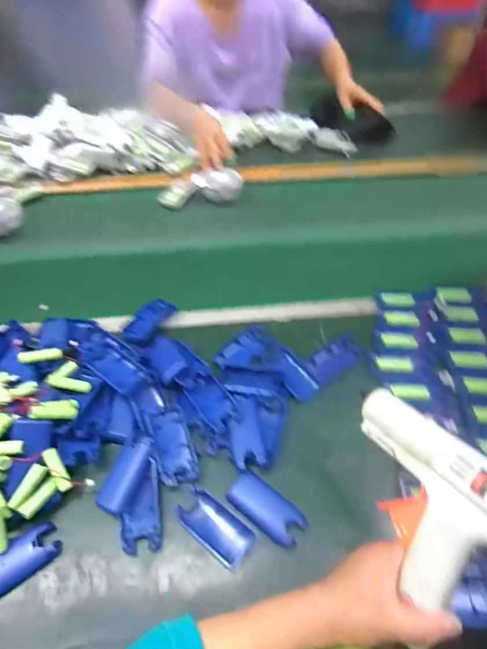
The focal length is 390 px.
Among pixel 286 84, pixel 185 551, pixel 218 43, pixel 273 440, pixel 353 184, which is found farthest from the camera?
pixel 286 84

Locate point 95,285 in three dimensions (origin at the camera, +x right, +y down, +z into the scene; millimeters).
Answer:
(-385, -102, 1006)

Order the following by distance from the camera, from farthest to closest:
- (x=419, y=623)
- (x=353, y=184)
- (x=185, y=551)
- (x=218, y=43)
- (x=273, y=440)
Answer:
(x=218, y=43) → (x=353, y=184) → (x=273, y=440) → (x=185, y=551) → (x=419, y=623)

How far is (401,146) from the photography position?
1.30 m

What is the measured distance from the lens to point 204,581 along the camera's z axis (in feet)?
1.39

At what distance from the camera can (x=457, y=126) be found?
1.20 metres

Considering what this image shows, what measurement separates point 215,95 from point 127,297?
61.9cm

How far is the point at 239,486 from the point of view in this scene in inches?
18.27

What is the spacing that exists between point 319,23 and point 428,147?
505mm

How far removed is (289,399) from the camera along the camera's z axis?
540 millimetres

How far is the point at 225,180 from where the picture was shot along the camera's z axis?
90.2cm

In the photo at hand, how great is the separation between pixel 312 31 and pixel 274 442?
116.8 cm

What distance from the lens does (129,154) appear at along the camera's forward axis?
953 mm

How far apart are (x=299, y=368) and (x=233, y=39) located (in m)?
0.94

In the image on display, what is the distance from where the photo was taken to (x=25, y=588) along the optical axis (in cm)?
41.4

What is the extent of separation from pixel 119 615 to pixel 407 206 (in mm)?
858

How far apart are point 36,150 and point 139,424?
2.685 ft

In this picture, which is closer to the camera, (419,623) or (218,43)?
(419,623)

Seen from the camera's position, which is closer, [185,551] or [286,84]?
[185,551]

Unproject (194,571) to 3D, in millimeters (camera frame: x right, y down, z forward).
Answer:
(-55, 274, 429)

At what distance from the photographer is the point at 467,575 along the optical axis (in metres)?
0.40

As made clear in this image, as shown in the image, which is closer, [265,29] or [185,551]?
[185,551]

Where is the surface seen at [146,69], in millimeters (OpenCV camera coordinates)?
(-266, -697, 1055)
